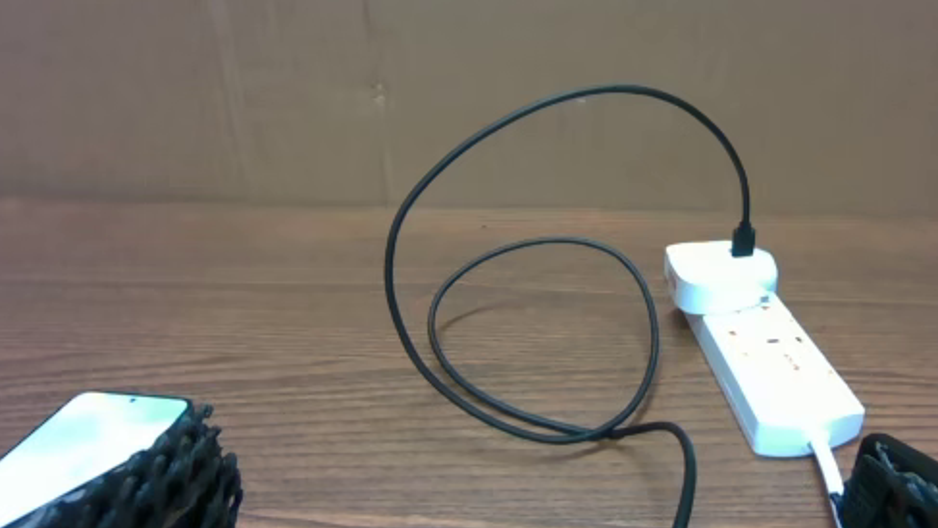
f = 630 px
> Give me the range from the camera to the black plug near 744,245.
41.3 centimeters.
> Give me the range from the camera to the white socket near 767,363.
36.9 centimeters.
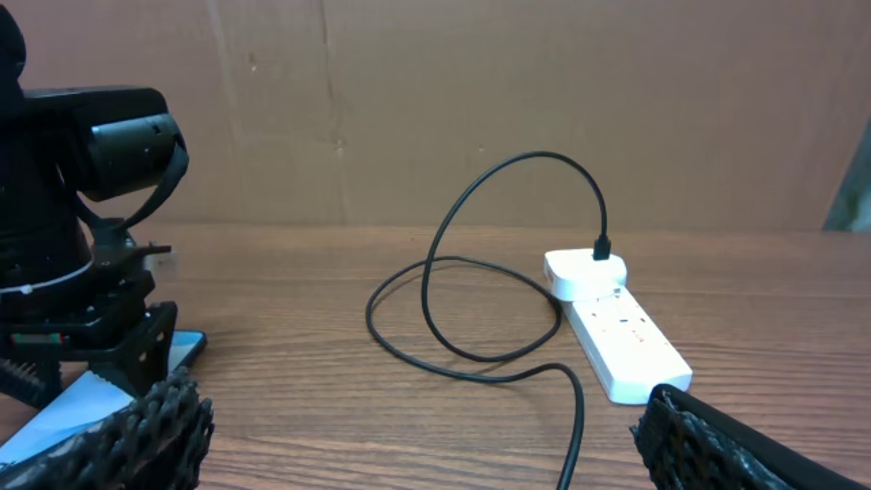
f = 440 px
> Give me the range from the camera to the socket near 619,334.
36.3 centimeters.
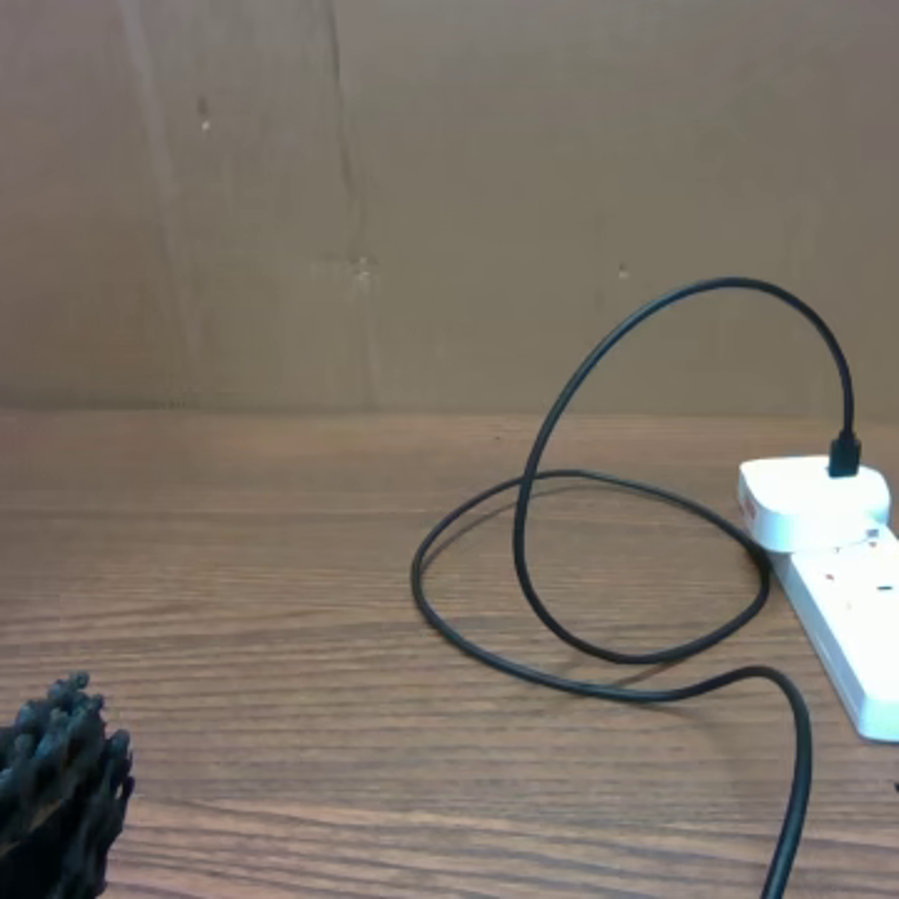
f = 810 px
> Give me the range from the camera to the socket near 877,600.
37.0 centimeters.
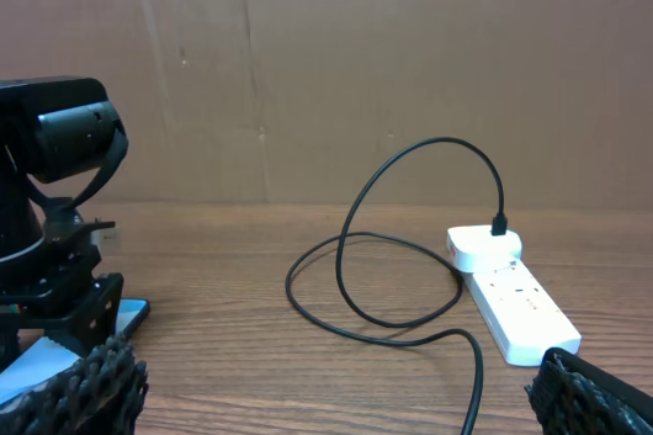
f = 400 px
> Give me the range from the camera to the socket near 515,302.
36.3 centimeters.
